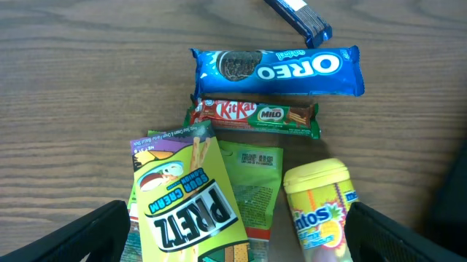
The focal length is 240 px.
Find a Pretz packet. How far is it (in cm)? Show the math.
Location: (192, 228)
Endpoints: (138, 214), (231, 190)
Span in the image = √((231 - 138)² + (214 - 190)²) = 96 px
Physical span ≈ 7.8 cm
Depth = focal length × physical span / span in the image = 240 × 7.8 / 96 = 19.5 cm
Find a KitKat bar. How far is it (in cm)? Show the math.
Location: (232, 115)
Endpoints: (187, 115), (317, 121)
Span in the image = √((317 - 187)² + (121 - 115)²) = 130 px
Physical span ≈ 13.5 cm
Depth = focal length × physical span / span in the image = 240 × 13.5 / 130 = 24.9 cm
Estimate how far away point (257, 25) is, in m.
0.299
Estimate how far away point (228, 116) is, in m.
0.240
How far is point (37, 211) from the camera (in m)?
0.227
